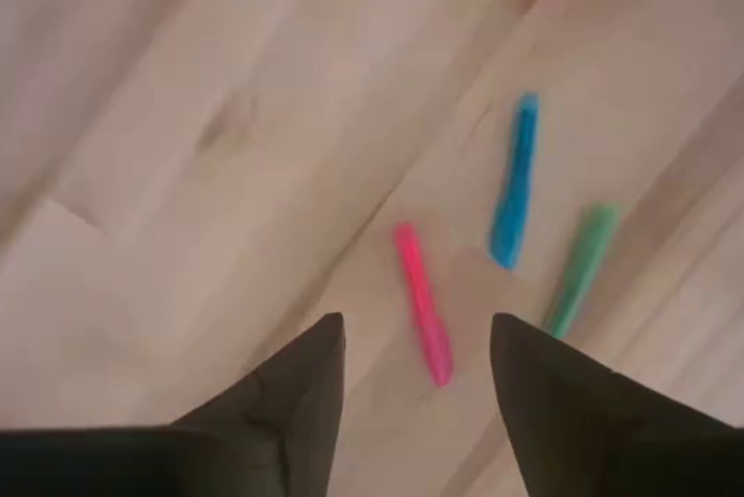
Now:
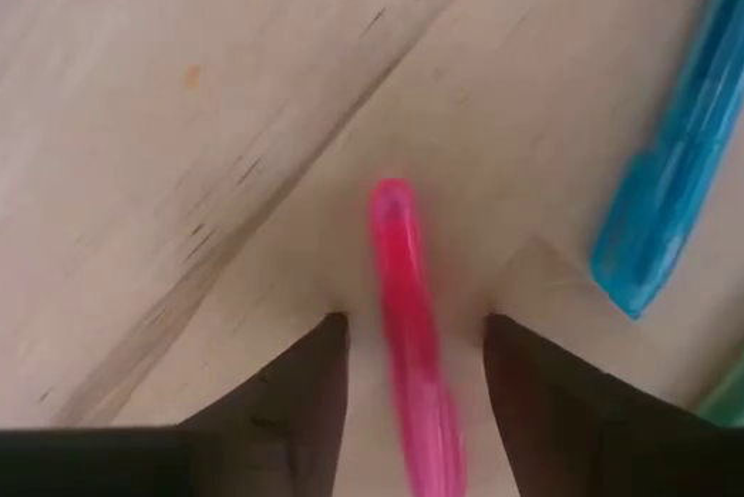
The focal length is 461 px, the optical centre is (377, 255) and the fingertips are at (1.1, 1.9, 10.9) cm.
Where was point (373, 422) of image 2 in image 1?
[408, 344]
